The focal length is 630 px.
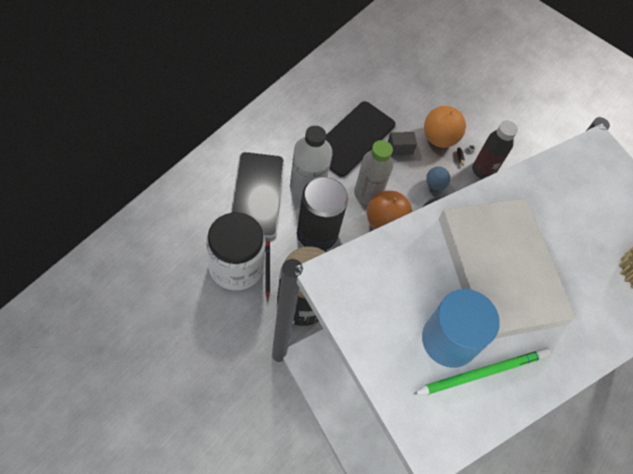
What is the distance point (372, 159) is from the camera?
0.94 metres

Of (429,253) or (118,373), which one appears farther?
(118,373)

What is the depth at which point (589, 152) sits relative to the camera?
752mm

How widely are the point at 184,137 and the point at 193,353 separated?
128.9 cm

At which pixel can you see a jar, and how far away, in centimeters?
(235, 250), 85.7 centimeters

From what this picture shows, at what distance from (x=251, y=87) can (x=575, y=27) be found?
1.18 metres

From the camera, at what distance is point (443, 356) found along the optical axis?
0.59 metres

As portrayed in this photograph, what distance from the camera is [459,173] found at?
1.08 metres

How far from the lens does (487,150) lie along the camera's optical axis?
40.26 inches

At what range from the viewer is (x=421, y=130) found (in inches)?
43.94

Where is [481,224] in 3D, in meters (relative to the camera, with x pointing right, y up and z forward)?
(0.175, 0.013, 0.663)

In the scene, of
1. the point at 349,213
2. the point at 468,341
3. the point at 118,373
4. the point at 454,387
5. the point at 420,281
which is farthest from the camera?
the point at 349,213

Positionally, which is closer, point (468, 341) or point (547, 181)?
point (468, 341)

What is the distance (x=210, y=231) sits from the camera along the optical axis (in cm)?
86.7

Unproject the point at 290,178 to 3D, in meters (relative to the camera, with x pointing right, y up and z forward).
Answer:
(-0.041, 0.094, 1.015)

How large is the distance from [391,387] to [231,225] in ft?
1.22

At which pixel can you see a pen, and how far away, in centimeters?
[267, 270], 95.2 centimeters

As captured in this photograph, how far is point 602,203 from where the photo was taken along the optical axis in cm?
71.9

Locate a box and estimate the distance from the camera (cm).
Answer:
(507,264), 64.4 cm

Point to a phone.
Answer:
(259,189)

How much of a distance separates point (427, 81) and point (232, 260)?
0.56m
